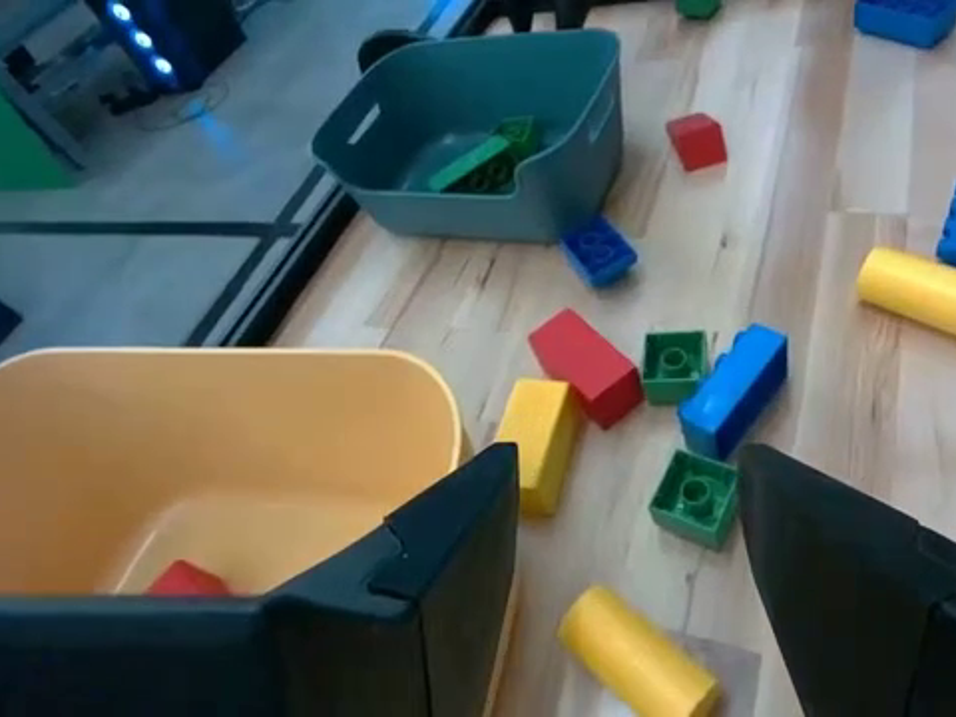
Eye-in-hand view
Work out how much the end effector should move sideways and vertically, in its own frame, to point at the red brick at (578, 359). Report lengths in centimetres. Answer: 0.8 centimetres left / 5.9 centimetres down
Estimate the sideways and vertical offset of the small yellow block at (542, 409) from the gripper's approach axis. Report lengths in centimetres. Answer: 2.6 centimetres left / 7.8 centimetres down
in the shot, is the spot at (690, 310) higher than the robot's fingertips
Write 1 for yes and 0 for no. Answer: 1
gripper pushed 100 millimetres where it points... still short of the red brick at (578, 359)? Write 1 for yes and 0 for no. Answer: 1
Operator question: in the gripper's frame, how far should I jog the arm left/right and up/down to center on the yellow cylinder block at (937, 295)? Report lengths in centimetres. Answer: 16.6 centimetres right / 2.0 centimetres down
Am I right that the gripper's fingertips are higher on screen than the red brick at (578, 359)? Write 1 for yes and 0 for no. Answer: 0
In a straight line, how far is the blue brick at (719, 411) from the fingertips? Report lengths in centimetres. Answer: 19.6 centimetres
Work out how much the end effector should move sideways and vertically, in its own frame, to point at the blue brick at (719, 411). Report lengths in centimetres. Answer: 5.7 centimetres right / 6.7 centimetres down
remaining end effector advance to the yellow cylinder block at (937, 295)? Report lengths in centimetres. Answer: 20.9 centimetres
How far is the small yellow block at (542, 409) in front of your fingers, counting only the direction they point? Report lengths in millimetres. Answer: 203 millimetres
